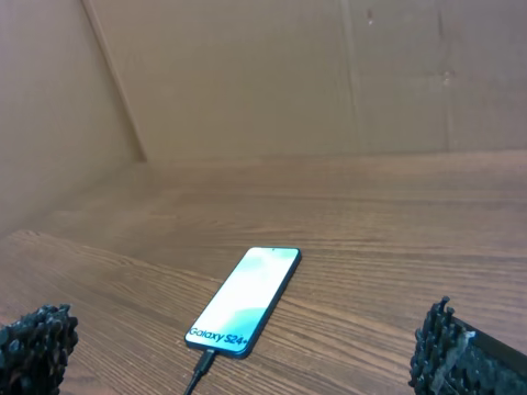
- Give me the in-plane correction for aiming the gripper at the phone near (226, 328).
- 2.4 cm left, then 19.5 cm down.
- Distance of the phone from the lens?
- 35.3 cm.
